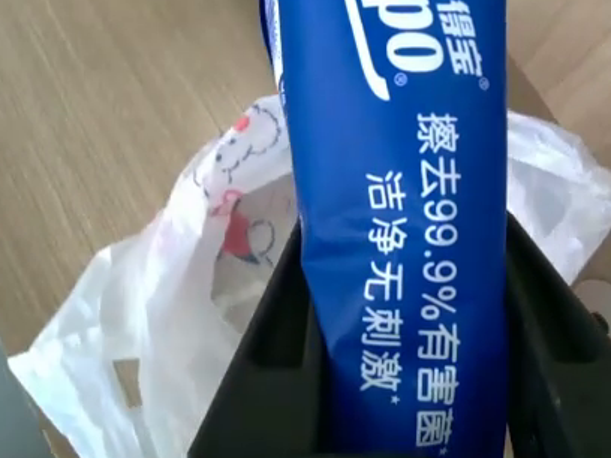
Prompt: Point (45, 361) vs point (279, 421), which is nearer the lens? Tell me briefly.
Response: Point (279, 421) is closest.

Prompt: Compute the depth of point (108, 135) in camera coordinates. Roughly is fine. Tell me briefly.
Response: Around 0.40 meters.

Prompt: How much further from the lens than point (226, 198) is point (72, 127)? Roughly is fine. Tell me briefly.
Response: 0.05 meters farther.

Prompt: need distance point (95, 365) to point (72, 127)
Roughly is fine. Tell me briefly.
Response: roughly 0.21 meters

Prompt: Quick one: point (246, 9) or point (95, 365), which is farther out from the camera? Tell me briefly.
Response: Farther: point (246, 9)

Prompt: How far does point (45, 361) sit from point (226, 198)? Roughly is fine. Tell me briefly.
Response: About 0.14 meters, straight-line.

Prompt: What's the straight distance from point (108, 135) over to point (246, 9)? Roughly is fine. Tell me briefly.
Response: Just about 0.16 meters.

